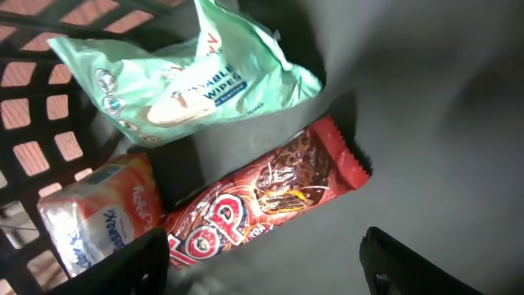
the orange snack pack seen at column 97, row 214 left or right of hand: Left.
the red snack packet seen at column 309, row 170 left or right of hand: Right.
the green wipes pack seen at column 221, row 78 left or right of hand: Left.
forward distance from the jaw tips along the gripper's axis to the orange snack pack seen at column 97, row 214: 3.7 cm.
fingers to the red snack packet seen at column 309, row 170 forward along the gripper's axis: 5.5 cm.
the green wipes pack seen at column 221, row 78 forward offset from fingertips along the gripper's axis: 4.4 cm.
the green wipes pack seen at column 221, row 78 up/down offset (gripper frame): 4.9 cm up.
